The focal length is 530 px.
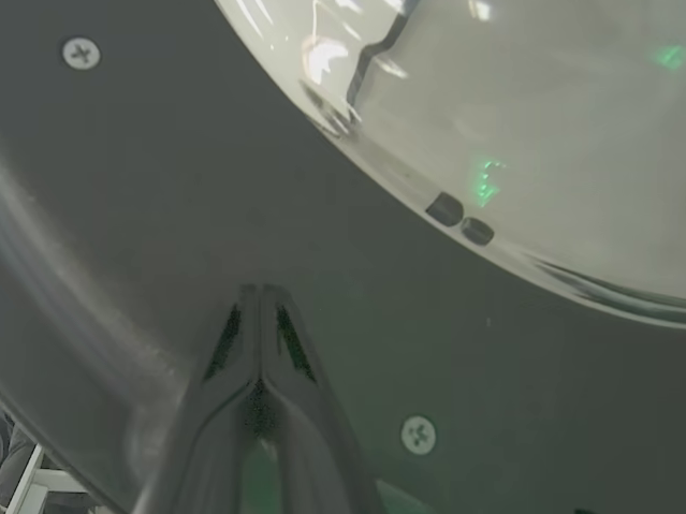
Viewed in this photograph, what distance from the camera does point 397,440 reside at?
0.116 meters

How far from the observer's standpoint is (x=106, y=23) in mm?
103

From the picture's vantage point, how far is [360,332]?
0.386ft

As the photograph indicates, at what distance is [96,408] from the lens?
9.1cm

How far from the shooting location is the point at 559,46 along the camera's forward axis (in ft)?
0.514

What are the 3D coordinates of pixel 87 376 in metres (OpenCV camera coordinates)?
(-0.047, 0.022, 0.092)

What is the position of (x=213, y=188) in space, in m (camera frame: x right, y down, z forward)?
(-0.028, -0.015, 0.110)

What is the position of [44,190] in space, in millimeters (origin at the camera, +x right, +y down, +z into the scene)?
(-58, -13, 94)

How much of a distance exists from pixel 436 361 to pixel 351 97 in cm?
6.5

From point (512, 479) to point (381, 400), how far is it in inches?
1.31

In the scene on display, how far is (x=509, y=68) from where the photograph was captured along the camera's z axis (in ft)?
0.492

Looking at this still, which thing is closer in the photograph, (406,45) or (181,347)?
(181,347)

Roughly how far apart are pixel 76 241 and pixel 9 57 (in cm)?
4.1

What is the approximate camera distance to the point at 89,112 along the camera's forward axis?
0.100 metres

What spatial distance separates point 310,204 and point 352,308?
0.025 metres

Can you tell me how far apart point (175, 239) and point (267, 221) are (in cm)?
2.1

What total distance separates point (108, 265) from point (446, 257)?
79 mm

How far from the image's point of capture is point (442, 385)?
12.3cm

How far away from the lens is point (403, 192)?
135 mm

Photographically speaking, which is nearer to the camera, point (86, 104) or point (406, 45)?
point (86, 104)
